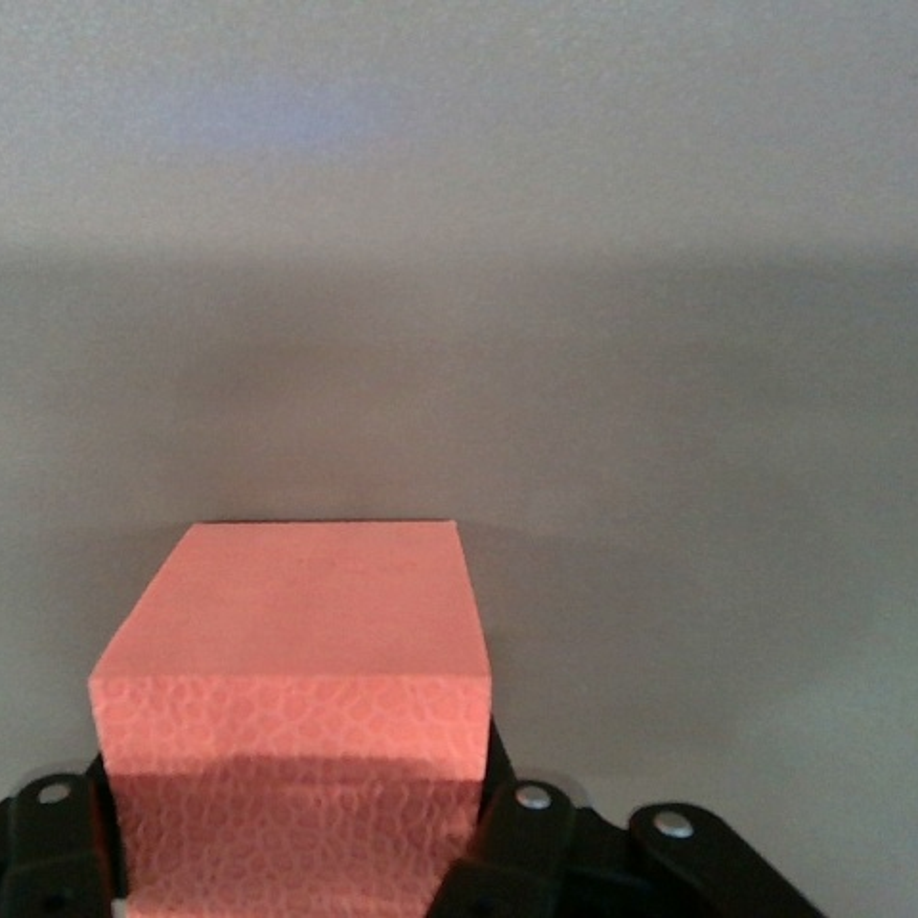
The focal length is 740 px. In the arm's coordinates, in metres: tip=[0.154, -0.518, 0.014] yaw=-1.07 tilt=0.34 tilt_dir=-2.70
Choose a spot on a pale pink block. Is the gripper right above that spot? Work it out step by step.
Pale pink block: at (289, 689)
Going straight down, the gripper lands at: (321, 682)
Error right in the image ≈ 0.001 m
Error up in the image ≈ 0.051 m
Image right, in the arm's axes = (cos(yaw), sin(yaw)) = (cos(-1.07), sin(-1.07)) = (0.480, -0.877)
Image up, in the arm's axes = (-sin(yaw), cos(yaw)) = (0.877, 0.480)
Move = error right × image right + error up × image up = 0.001 × (0.480, -0.877) + 0.051 × (0.877, 0.480) = (0.045, 0.024) m
Goal = tip + move = (0.154, -0.518) + (0.045, 0.024) = (0.199, -0.494) m
Distance to move = √(0.045² + 0.024²) = 0.051 m
Lined up (within 0.02 m)? 0.051 ≥ 0.02, so no
